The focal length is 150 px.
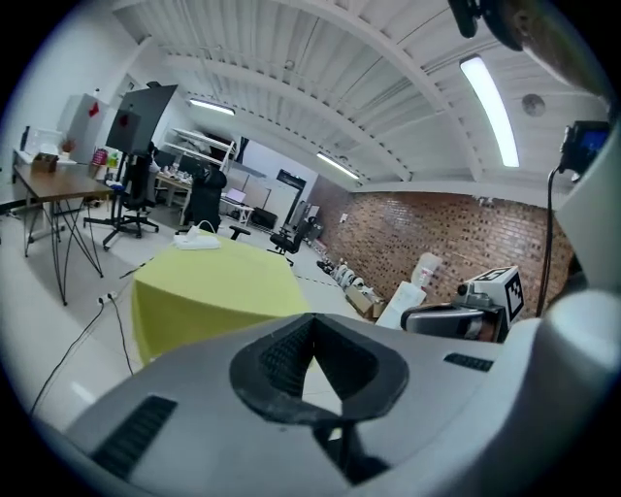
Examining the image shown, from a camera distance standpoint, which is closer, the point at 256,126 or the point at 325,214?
the point at 256,126

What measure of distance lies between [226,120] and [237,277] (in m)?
4.568

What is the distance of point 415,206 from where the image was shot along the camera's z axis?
2.362 metres

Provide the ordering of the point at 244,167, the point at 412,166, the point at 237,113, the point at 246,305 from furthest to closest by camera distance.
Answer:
the point at 244,167, the point at 237,113, the point at 412,166, the point at 246,305

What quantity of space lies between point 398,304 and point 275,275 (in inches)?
74.08

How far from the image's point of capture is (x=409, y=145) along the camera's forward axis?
1895mm

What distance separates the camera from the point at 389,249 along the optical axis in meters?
2.615

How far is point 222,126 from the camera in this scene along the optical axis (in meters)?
3.030

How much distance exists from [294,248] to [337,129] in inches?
97.28

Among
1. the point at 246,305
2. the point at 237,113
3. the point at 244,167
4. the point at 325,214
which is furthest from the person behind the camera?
the point at 325,214

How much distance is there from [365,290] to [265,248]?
7.324 feet

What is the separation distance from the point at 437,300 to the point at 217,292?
238.5 cm

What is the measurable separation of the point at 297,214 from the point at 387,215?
429.9 cm

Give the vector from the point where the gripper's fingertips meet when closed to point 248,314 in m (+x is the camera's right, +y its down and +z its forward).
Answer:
(-0.201, 0.170, 0.296)

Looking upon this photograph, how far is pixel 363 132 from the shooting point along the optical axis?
7.072 feet

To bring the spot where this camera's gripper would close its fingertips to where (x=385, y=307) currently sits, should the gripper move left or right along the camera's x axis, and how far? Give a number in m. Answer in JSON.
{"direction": "right", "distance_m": 1.174}

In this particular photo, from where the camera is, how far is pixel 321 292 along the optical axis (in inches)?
94.87

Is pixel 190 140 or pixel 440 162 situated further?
pixel 190 140

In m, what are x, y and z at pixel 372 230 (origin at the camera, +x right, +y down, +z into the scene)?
(1.384, -0.275, 3.227)

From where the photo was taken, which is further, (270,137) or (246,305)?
(270,137)

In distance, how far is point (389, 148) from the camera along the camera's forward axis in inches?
89.48

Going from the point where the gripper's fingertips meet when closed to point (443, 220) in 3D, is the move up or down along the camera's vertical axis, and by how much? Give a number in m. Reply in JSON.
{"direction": "up", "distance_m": 0.387}

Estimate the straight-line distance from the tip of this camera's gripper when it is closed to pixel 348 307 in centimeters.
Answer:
248.3

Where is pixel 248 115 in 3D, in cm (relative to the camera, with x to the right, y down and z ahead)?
(-152.9, -310.9, 275.2)

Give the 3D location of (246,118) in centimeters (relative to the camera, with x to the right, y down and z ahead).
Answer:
(-159.0, -303.9, 280.8)

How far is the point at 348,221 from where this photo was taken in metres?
4.179

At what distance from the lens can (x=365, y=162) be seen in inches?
126.20
